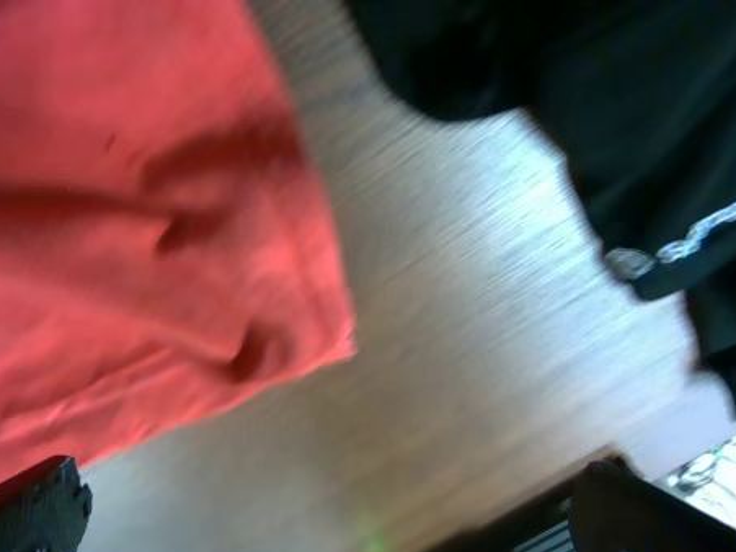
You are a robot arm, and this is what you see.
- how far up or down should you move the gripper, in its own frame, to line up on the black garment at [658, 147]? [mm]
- Up: 39mm
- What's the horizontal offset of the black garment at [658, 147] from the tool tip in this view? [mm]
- Right: 121mm
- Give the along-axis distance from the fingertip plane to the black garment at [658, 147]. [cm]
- About 12.6cm
